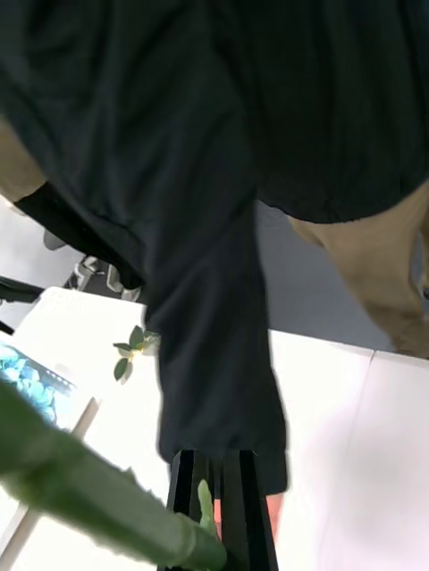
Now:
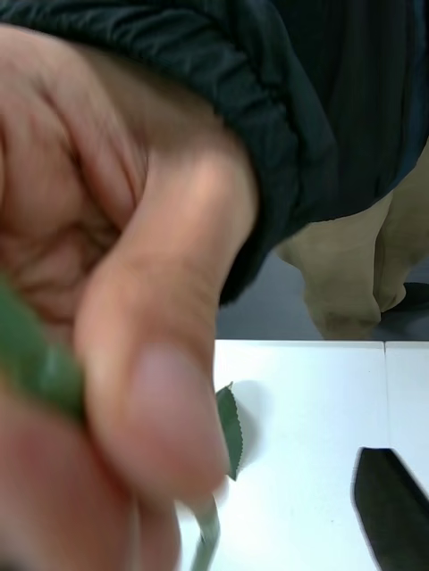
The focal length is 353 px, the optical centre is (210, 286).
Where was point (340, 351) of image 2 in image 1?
[331, 352]
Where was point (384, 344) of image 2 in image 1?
[373, 353]
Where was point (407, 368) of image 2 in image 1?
[386, 380]
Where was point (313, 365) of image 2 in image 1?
[305, 360]
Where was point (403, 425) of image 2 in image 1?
[365, 429]
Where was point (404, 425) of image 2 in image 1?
[366, 429]
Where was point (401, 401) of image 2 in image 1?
[371, 408]
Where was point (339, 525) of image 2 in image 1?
[288, 497]
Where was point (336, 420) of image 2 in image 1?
[310, 413]
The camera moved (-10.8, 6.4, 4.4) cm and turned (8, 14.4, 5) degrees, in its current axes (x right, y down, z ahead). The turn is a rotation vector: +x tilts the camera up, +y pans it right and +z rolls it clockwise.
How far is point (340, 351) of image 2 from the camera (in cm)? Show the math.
Match in image 1: (331, 352)
Lens distortion: small
With the camera's turn undone = (331, 352) rotated by (-8, -14.4, -5) degrees = (247, 393)
Shift in x = 247 - 340 = -93 px
Pixels from centre = 247 - 210 = 37 px
Depth = (focal length · move right - pixels from centre · move ahead) / shift = (353 · (-10.8) - 37 · 4.4) / (-93) = (-3812.4 - 162.8) / (-93) = -3975.2 / (-93) = 42.7 cm
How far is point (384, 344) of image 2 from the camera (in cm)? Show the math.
Match in image 1: (373, 353)
Lens distortion: small
With the camera's turn undone = (373, 353) rotated by (-8, -14.4, -5) degrees = (285, 388)
Shift in x = 285 - 384 = -99 px
Pixels from centre = 285 - 210 = 75 px
Depth = (focal length · move right - pixels from centre · move ahead) / shift = (353 · (-10.8) - 75 · 4.4) / (-99) = (-3812.4 - 330) / (-99) = -4142.4 / (-99) = 41.8 cm
